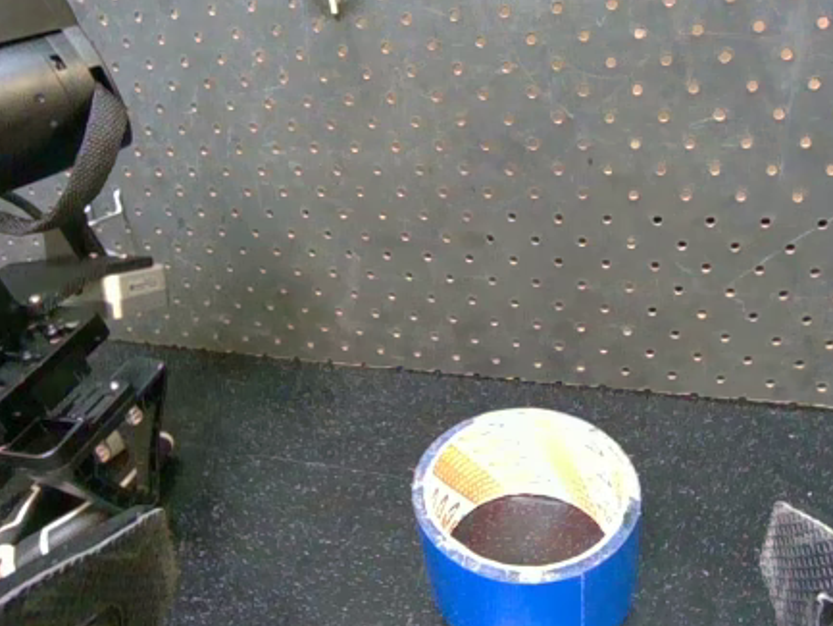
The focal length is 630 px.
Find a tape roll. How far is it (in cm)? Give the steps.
Location: (539, 611)
Edges: (422, 534), (637, 534)
Apparent size = 637 − 422 = 215 px
True size ≈ 8.0 cm
Depth = focal length × true size ÷ apparent size = 630 × 8.0 ÷ 215 = 23.4 cm
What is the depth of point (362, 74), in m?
0.344
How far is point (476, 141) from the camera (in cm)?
34.3
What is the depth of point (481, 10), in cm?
31.5
